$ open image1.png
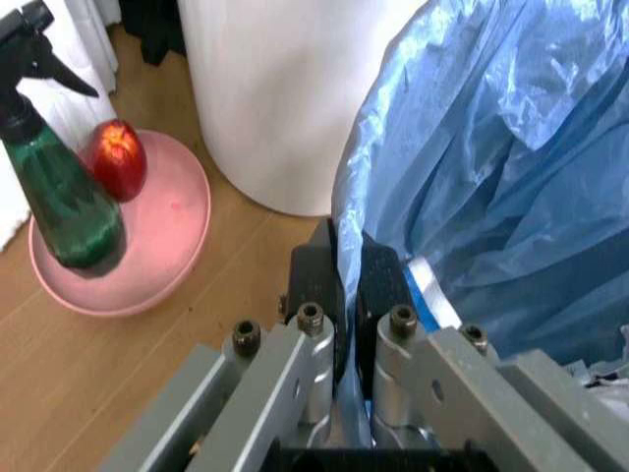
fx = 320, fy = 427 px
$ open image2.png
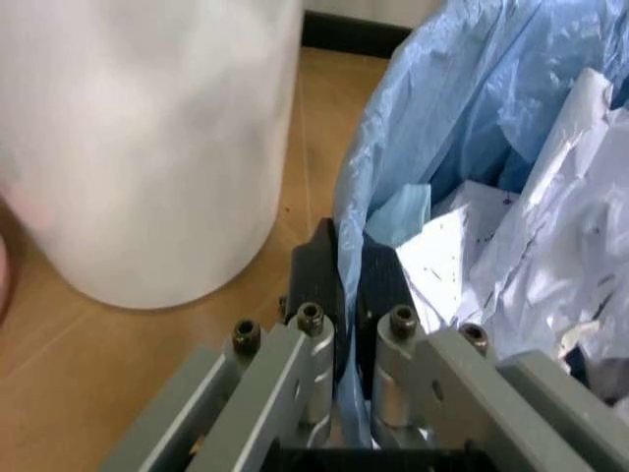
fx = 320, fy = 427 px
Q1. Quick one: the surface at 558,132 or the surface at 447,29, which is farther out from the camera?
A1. surface at 558,132

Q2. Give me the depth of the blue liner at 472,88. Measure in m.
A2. 0.173

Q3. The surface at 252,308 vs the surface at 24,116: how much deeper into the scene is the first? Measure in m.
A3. 0.207

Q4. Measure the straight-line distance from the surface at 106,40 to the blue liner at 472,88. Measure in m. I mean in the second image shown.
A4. 0.227

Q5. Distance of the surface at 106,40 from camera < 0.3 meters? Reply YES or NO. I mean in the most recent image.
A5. YES

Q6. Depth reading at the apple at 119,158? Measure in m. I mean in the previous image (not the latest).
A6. 0.396

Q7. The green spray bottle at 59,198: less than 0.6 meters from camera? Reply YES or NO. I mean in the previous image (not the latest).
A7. YES

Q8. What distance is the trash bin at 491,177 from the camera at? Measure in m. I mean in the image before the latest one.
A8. 0.217

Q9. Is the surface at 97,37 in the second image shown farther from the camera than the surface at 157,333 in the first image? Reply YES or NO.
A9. NO

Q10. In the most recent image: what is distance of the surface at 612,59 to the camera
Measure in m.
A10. 0.170

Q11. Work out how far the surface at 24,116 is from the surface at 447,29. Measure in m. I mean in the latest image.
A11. 0.295

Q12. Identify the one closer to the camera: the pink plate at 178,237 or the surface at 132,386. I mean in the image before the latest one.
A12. surface at 132,386

